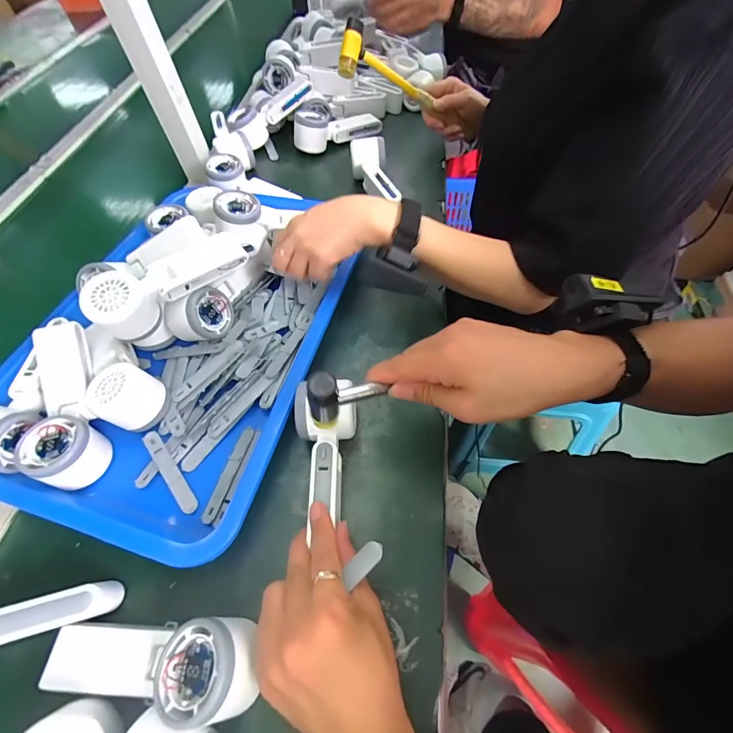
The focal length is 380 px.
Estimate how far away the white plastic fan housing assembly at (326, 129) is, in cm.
69.0
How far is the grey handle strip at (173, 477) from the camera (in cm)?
36.6
